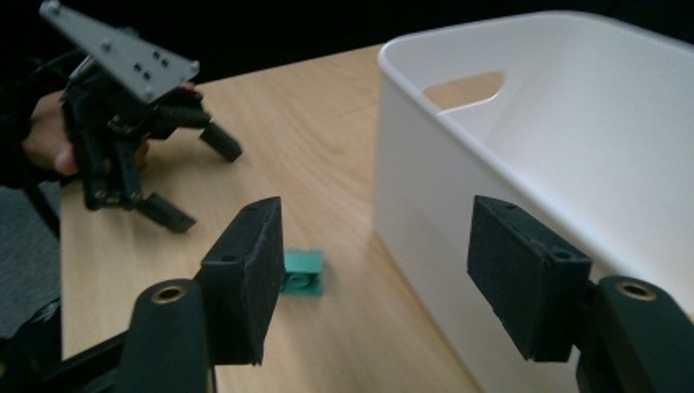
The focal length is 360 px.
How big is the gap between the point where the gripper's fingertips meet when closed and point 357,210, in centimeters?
20.1

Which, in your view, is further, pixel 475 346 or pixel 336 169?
pixel 336 169

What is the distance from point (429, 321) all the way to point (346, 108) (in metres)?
0.274

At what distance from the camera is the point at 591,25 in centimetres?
24.6

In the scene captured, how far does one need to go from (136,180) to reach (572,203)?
348 millimetres

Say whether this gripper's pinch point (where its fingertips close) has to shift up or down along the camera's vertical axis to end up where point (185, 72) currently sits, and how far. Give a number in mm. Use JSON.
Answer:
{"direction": "up", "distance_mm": 98}

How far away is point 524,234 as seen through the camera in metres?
0.075

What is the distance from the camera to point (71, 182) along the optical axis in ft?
1.083

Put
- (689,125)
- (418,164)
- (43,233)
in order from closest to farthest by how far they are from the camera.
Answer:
(418,164) → (689,125) → (43,233)

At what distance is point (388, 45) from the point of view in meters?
0.202

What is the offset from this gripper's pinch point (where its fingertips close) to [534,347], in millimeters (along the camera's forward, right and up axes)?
(-41, 29, -24)

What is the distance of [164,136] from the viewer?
333 mm

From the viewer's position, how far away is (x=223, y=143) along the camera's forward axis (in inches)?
13.35

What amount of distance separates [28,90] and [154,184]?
0.112 meters

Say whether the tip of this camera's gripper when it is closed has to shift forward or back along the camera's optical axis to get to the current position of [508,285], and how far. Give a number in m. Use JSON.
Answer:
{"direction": "back", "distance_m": 0.033}

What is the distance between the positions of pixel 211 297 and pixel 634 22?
73.34 inches

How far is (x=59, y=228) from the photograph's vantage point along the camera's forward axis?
32.8 centimetres

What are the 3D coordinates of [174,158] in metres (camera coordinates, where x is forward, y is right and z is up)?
(0.359, -0.174, 0.039)

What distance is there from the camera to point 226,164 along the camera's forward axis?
35.4 cm

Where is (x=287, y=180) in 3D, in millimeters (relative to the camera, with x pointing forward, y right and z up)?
(339, -56, 15)

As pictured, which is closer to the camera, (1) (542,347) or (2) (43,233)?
(1) (542,347)

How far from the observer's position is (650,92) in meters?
0.228

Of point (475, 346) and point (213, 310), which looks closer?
point (213, 310)

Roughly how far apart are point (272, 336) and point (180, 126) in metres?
0.201

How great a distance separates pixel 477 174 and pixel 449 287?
82mm

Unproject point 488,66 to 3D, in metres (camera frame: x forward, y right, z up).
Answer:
(0.258, 0.104, 0.095)

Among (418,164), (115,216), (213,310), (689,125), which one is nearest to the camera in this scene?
(213,310)
